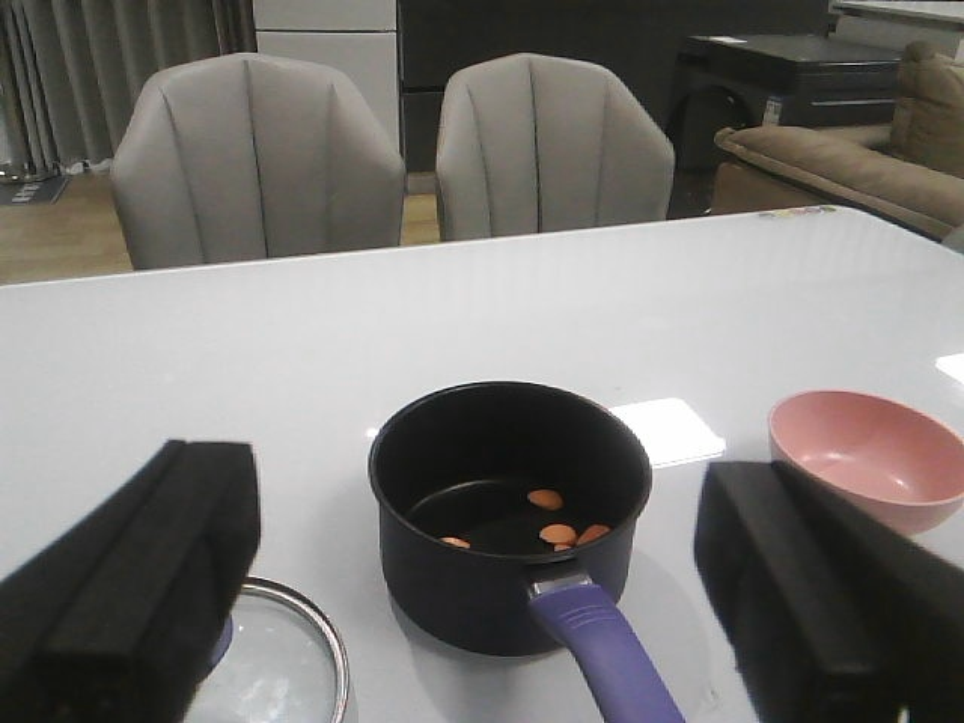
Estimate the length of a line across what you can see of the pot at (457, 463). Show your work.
Actual size ≈ 14.6 cm
Edge pixels: (385, 576), (631, 545)
Size in the image = √((631 − 385)² + (576 − 545)²) = 248 px
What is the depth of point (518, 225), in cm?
144.3
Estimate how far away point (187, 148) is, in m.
1.234
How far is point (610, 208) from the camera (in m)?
1.445
